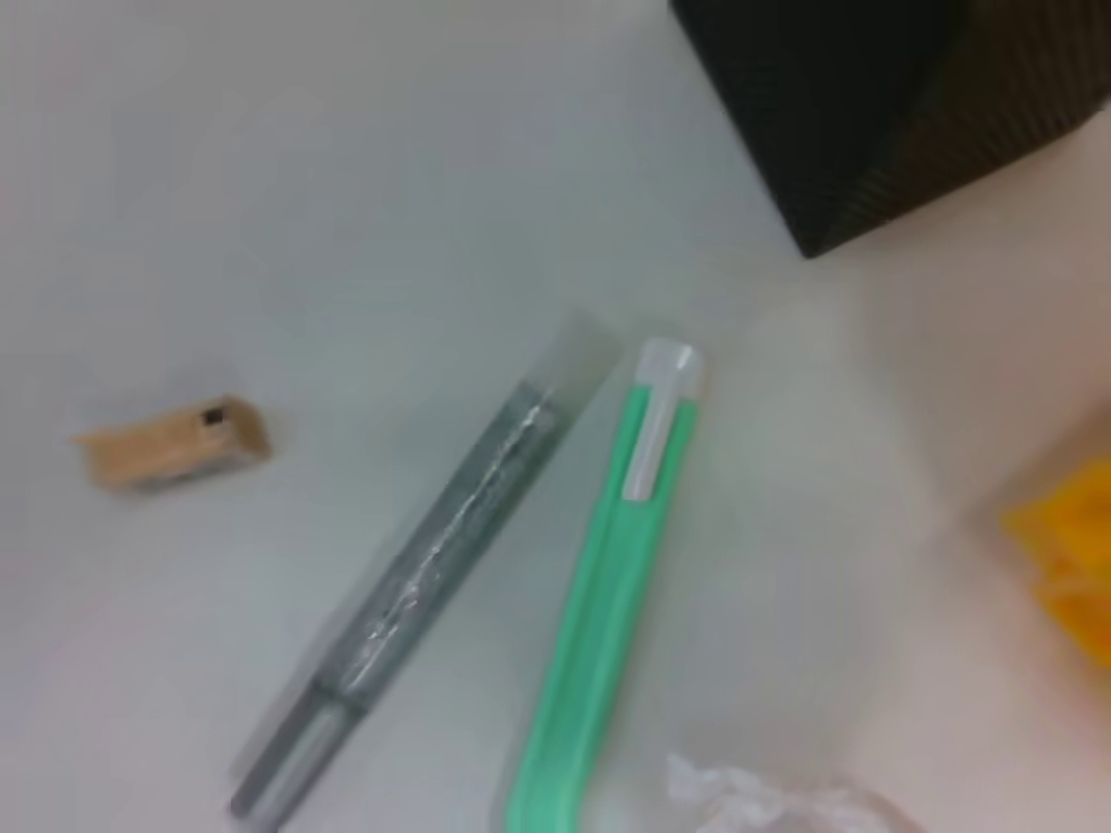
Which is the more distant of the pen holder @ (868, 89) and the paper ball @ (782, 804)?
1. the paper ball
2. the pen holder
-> 1.
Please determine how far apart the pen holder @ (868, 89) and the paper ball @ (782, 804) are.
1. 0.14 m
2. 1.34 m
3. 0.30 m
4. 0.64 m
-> 1.
